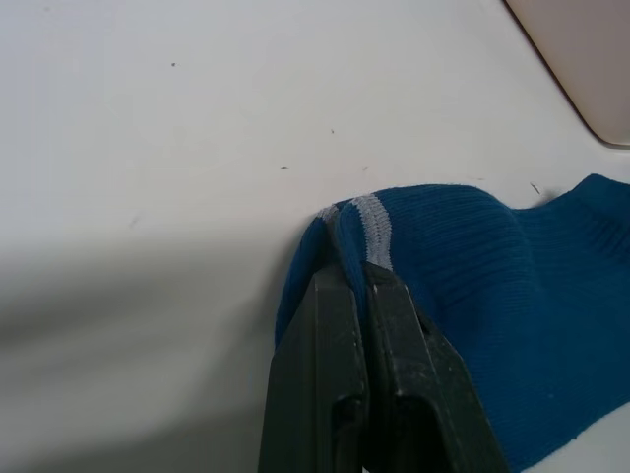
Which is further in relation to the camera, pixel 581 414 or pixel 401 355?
pixel 581 414

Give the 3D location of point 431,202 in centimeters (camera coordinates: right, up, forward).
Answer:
(3.4, 1.0, 11.5)

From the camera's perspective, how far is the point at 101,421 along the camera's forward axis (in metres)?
0.081

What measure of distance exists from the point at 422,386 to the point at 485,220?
7.5 centimetres

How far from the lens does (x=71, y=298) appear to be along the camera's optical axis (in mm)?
88

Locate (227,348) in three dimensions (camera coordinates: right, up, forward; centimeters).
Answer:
(-2.2, -2.8, 9.8)

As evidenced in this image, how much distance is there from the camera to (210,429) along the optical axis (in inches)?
3.49

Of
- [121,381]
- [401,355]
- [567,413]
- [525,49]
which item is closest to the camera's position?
[401,355]

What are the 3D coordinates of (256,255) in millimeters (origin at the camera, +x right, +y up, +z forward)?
(-17, -6, 110)

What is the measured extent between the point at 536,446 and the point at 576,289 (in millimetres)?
65

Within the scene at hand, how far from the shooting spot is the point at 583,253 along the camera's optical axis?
15.3cm

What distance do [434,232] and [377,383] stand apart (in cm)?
6.2

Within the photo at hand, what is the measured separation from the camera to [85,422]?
8.0 centimetres

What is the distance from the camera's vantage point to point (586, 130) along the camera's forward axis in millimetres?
271

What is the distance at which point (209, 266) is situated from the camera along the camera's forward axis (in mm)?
104

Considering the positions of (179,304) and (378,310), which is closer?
(378,310)

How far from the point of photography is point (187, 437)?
0.086 metres

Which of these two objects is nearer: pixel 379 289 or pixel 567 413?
pixel 379 289

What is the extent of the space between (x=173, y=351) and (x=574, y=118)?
0.984 ft

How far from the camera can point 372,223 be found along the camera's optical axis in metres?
0.106

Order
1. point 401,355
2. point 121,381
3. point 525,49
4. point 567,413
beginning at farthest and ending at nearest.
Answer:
1. point 525,49
2. point 567,413
3. point 121,381
4. point 401,355

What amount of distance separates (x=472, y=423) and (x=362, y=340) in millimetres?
22

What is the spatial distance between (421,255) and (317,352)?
0.194 ft
